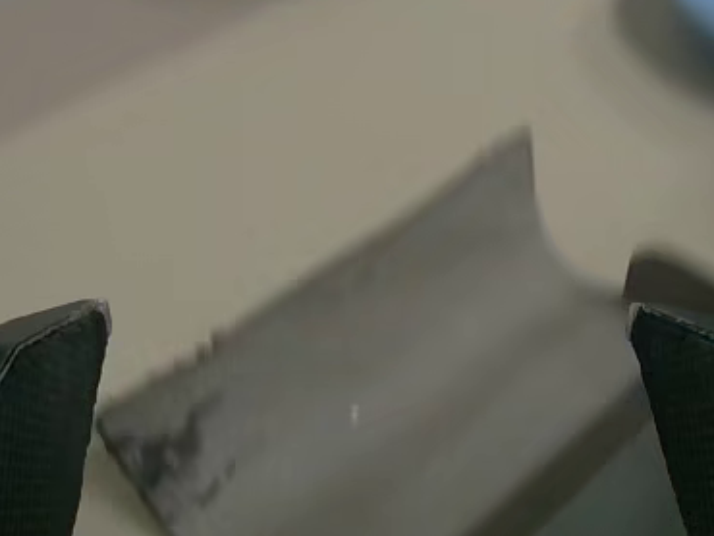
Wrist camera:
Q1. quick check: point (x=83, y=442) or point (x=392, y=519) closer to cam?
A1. point (x=83, y=442)

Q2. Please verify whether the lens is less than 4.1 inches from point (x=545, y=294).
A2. no

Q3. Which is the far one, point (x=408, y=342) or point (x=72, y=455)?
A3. point (x=408, y=342)

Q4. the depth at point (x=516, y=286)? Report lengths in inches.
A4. 9.6 inches

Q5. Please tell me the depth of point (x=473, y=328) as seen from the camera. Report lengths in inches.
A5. 9.3 inches

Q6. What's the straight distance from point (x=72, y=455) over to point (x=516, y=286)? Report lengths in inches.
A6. 7.0 inches

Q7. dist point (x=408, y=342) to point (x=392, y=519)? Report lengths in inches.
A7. 2.2 inches

